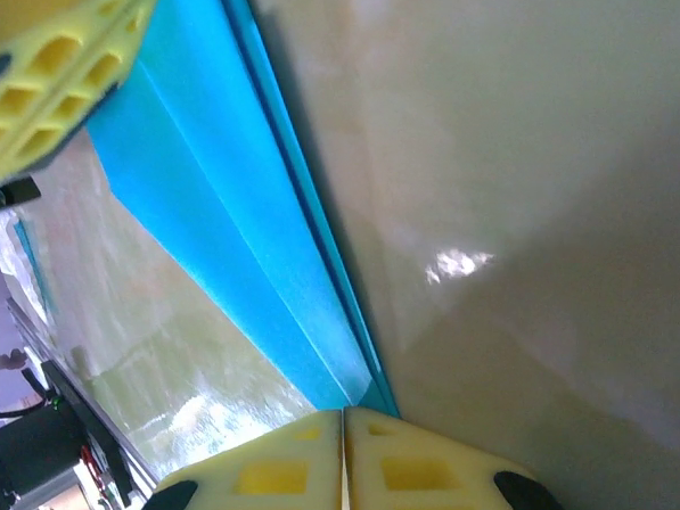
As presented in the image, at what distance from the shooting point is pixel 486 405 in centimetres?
6.7

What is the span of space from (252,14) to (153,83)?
0.129ft

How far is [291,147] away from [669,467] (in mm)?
69

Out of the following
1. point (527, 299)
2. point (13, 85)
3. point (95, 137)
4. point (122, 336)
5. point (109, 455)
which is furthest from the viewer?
point (109, 455)

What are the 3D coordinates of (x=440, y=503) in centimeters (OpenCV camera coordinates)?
(1.3, 3.3, 5.9)

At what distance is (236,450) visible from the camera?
0.239ft

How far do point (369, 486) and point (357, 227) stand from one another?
3.9cm

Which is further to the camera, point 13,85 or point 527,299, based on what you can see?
point 13,85

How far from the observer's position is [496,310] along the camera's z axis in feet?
0.198

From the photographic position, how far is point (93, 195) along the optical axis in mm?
170

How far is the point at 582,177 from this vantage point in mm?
47

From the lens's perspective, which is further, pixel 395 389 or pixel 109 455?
pixel 109 455

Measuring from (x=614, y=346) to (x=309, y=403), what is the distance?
7.1cm

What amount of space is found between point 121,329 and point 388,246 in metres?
0.181

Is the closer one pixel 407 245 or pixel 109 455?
pixel 407 245

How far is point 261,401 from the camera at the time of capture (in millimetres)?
124

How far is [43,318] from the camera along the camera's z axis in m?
0.356

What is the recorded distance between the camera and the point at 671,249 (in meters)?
0.044

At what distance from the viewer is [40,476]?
1.196 ft

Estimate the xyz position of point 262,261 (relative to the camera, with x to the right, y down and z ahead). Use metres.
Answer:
(-0.017, 0.001, 0.095)

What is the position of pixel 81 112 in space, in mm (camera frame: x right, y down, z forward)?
(-64, -35, 108)

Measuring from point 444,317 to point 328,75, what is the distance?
0.134 feet

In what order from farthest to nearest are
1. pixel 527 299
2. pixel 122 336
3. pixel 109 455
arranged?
pixel 109 455 → pixel 122 336 → pixel 527 299
